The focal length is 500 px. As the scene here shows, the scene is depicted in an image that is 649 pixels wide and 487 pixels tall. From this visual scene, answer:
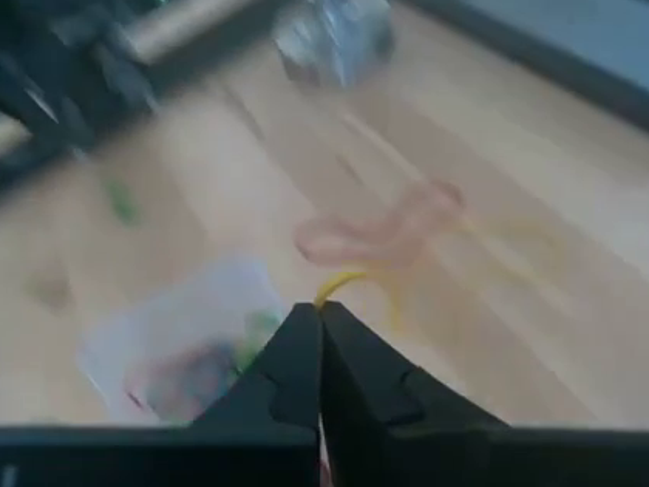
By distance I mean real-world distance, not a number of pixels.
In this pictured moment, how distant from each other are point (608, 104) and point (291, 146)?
0.915 ft

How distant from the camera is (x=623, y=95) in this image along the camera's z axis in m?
0.449

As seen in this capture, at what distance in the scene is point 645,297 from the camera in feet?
1.159

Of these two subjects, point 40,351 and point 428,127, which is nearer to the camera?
point 40,351

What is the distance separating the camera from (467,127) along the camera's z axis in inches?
18.75

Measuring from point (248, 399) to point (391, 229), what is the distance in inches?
14.51

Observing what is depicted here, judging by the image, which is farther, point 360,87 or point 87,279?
point 360,87

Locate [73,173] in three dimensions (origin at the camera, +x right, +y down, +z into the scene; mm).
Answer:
(-298, -83, 564)

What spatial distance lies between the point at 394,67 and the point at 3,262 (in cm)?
47.0

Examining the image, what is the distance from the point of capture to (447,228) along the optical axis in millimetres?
416

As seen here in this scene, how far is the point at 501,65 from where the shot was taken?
514mm

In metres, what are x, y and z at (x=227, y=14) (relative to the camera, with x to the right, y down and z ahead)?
(-0.126, -0.296, 0.643)

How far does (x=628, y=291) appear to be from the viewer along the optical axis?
1.174ft

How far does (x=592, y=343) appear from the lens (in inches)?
13.46

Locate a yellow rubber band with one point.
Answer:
[357,282]

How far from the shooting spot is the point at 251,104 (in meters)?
0.565

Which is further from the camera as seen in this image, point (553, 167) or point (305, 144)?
point (305, 144)

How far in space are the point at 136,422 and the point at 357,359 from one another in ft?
1.133
